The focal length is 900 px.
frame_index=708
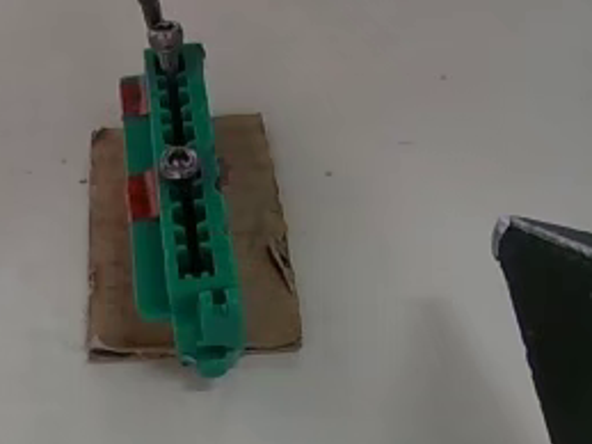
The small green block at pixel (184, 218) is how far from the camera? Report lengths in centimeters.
11.6 centimetres
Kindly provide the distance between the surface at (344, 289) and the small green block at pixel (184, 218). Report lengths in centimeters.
2.4 centimetres
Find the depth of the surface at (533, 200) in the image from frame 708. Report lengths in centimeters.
13.4 centimetres
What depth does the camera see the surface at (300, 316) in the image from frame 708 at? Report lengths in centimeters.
12.0 centimetres
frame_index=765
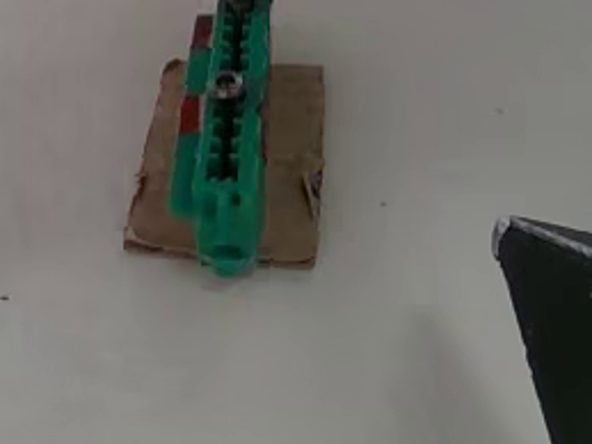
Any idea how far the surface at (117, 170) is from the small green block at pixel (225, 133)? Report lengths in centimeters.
2.1 centimetres
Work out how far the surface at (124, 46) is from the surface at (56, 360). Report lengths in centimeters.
6.4 centimetres
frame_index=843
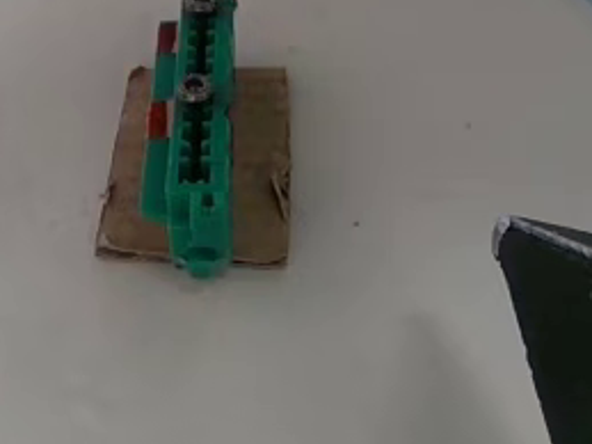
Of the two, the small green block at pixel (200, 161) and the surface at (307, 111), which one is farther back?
The surface at (307, 111)
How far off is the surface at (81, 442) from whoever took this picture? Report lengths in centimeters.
11.1 centimetres
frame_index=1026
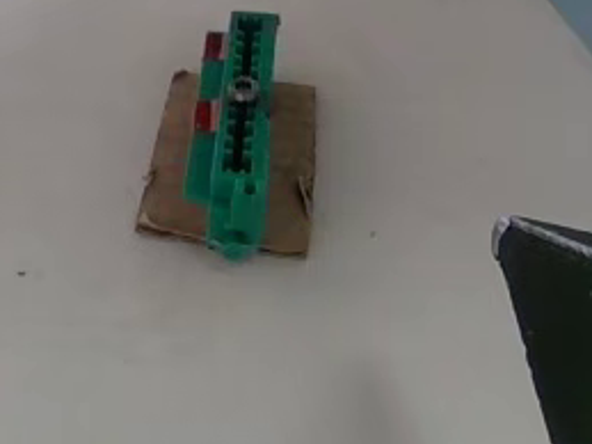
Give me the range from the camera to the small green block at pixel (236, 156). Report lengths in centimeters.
14.6 centimetres
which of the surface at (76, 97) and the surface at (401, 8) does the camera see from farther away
The surface at (401, 8)
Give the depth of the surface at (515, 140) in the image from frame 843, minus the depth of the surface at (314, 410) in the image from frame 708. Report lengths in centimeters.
3.3 centimetres
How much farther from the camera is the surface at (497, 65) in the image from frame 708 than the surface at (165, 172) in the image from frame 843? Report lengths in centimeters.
2.3 centimetres
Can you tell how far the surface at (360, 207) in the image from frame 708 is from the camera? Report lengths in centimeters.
13.3 centimetres
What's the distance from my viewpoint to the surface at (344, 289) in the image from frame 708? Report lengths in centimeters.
12.4 centimetres
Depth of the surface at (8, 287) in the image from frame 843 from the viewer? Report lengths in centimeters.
12.5 centimetres
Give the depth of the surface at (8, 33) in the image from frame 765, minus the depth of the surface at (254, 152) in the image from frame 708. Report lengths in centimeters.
2.7 centimetres
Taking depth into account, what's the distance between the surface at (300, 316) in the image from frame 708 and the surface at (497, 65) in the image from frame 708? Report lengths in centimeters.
5.8 centimetres
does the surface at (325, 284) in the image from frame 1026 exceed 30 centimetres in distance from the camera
No
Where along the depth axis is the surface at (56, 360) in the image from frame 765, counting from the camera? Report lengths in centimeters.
11.9 centimetres
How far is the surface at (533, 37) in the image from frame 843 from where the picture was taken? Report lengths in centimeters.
16.3 centimetres
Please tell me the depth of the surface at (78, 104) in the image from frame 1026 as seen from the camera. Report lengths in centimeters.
16.3 centimetres
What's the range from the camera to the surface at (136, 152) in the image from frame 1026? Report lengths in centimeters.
15.7 centimetres
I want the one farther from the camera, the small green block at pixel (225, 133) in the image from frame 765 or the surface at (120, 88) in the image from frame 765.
The surface at (120, 88) in the image from frame 765
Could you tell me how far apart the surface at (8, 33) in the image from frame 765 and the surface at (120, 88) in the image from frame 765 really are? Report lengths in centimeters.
2.8 centimetres
